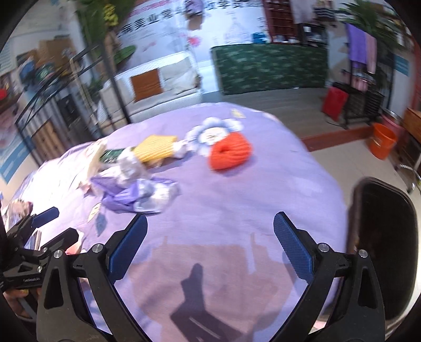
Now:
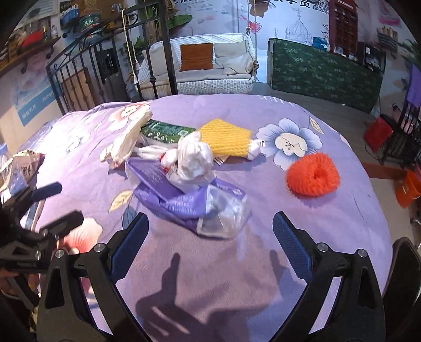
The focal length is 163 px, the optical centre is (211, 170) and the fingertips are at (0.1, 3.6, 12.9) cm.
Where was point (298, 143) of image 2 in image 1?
[220, 132]
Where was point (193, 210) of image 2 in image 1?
[131, 196]
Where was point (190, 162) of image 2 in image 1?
[123, 166]
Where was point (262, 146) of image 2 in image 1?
[190, 144]
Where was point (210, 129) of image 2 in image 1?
[144, 144]
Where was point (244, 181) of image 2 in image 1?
[176, 174]
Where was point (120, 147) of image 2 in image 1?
[87, 175]
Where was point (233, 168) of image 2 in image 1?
[168, 167]
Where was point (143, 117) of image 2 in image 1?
[98, 149]
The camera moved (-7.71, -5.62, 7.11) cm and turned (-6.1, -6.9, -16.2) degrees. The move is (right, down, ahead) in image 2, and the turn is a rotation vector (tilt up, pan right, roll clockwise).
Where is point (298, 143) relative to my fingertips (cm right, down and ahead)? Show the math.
In image 1: (220, 132)
Lens distortion: too large to triangulate
Depth ≈ 27.5 cm
Right of the camera ≈ 16.5 cm
Down from the camera ≈ -5.1 cm
Offset = (right, down, depth) - fingertips = (16.5, -5.1, 27.5) - (0.1, 3.6, 12.9) = (16.4, -8.7, 14.6) cm
Between the fingers? no
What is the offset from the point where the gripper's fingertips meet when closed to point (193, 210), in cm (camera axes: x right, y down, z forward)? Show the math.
In image 1: (131, 196)
Lens distortion: small
Corrected for the turn = (131, 196) rotated by (6.1, 6.9, 16.2) degrees = (153, 158)
Disparity in y = 158 - 210 = -52 px
Pixels from centre = 158 - 170 = -12 px
Depth = (focal length × move down - pixels from centre × move ahead) / disparity = (163 × (-5.62) - (-12) × 7.11) / (-52) = (-916.06 - (-85.32)) / (-52) = -830.74 / (-52) = 16.0 cm
Right of the camera ≈ -1.9 cm
Down from the camera ≈ 4.0 cm
Offset = (right, down, depth) - fingertips = (-1.9, 4.0, 16.0) - (0.1, 3.6, 12.9) = (-2.0, 0.4, 3.1) cm
Between the fingers? no
